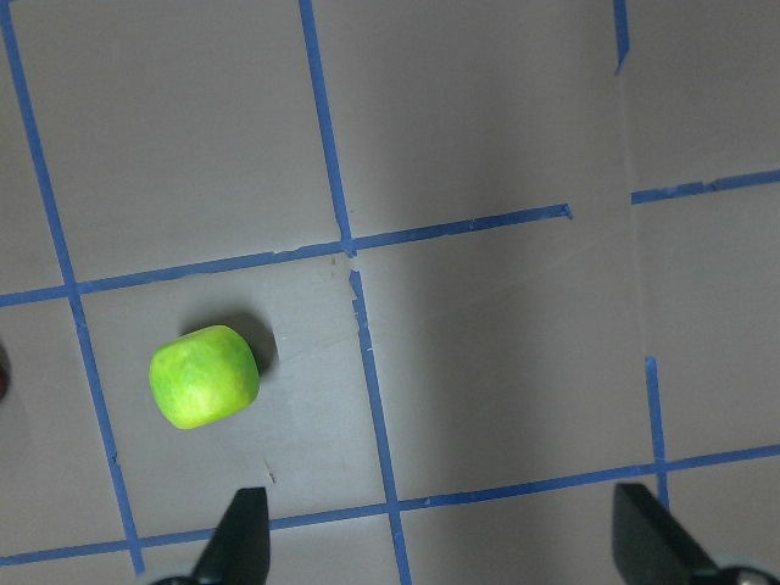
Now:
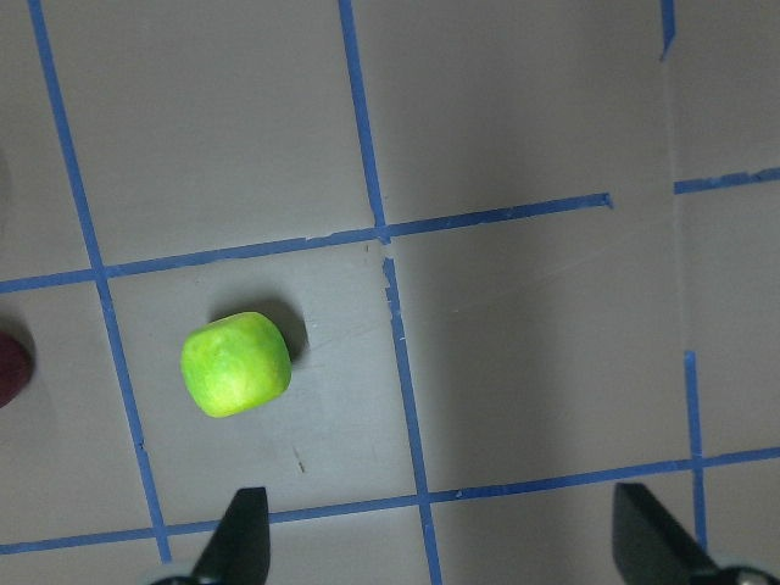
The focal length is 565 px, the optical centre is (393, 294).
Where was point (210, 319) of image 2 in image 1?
[180, 333]
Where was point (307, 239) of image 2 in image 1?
[275, 253]
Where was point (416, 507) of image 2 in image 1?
[385, 516]
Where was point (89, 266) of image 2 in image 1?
[62, 283]
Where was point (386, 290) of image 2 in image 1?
[354, 302]
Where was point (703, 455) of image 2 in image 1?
[666, 459]
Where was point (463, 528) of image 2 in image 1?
[434, 536]
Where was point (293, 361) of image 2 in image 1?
[261, 373]
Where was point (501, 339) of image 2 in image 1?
[467, 348]
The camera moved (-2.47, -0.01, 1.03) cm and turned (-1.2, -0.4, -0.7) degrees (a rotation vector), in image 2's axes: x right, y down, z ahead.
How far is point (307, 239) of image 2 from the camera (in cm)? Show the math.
Same point in image 1: (275, 253)
Lens distortion: small
With the camera's turn undone = (275, 253) rotated by (1.2, 0.4, 0.7) degrees = (279, 240)
Shift in x = 279 − 307 = -28 px
Pixels from centre = 279 − 393 = -114 px
Depth = (focal length × move right − pixels from centre × move ahead) ÷ shift = (565 × (-2.47) − (-114) × 1.03) ÷ (-28) = (-1395.55 − (-117.42)) ÷ (-28) = -1278.13 ÷ (-28) = 45.6 cm
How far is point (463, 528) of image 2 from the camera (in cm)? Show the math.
Same point in image 1: (434, 536)
Lens distortion: small
With the camera's turn undone = (434, 536) rotated by (1.2, 0.4, 0.7) degrees = (435, 523)
Shift in x = 435 − 463 = -28 px
Pixels from centre = 435 − 393 = 42 px
Depth = (focal length × move right − pixels from centre × move ahead) ÷ shift = (565 × (-2.47) − 42 × 1.03) ÷ (-28) = (-1395.55 − 43.26) ÷ (-28) = -1438.81 ÷ (-28) = 51.4 cm
